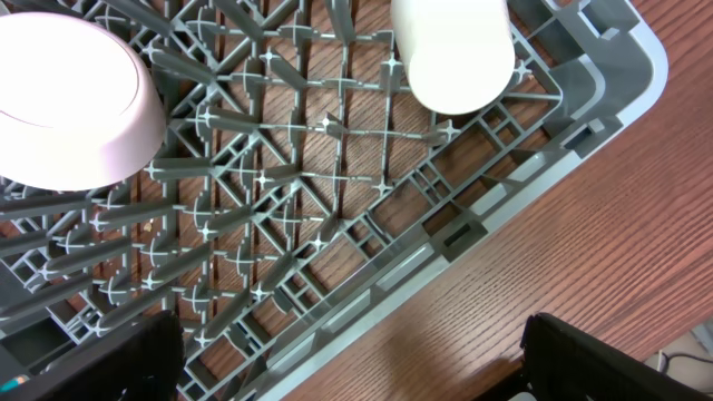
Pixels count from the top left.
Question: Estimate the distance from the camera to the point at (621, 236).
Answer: Roughly 30.8 centimetres

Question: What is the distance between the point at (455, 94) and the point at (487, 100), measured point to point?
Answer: Roughly 1.9 centimetres

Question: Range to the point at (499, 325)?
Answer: Roughly 32.4 centimetres

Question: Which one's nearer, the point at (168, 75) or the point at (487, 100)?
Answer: The point at (487, 100)

